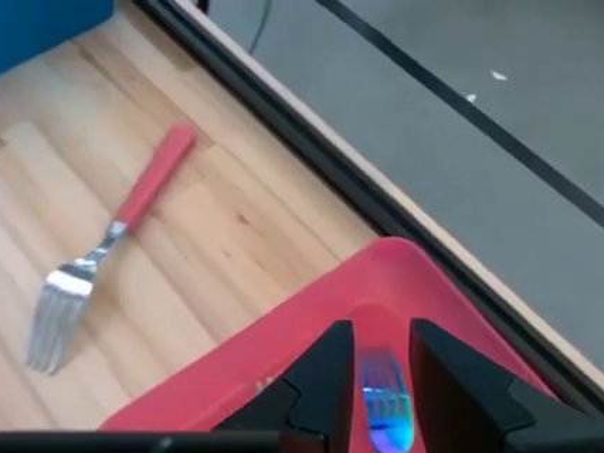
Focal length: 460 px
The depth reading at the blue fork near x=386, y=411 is 24.6cm.
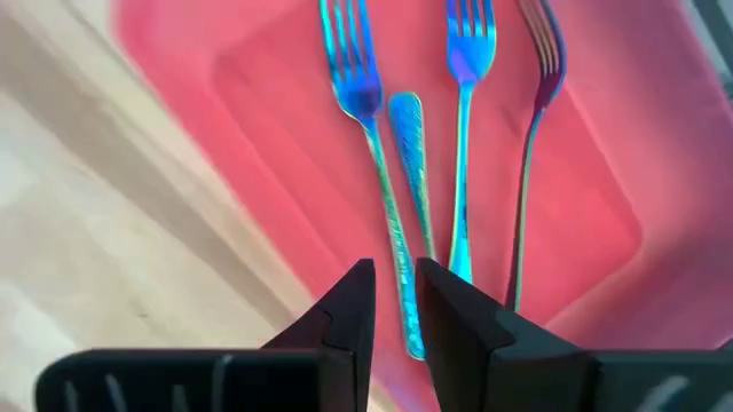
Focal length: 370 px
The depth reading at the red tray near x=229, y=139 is 19.1cm.
